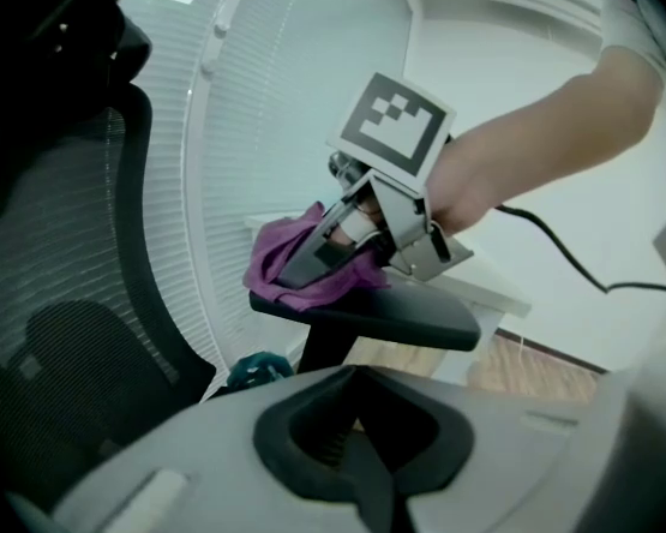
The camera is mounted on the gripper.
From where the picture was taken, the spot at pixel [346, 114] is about 9.0 centimeters away.
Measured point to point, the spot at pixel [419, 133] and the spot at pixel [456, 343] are 15.7 centimeters apart.
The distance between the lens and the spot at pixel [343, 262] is 13.5 centimeters.
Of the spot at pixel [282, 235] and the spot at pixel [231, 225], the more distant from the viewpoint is the spot at pixel [231, 225].
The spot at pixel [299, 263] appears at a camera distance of 14.0 centimeters.
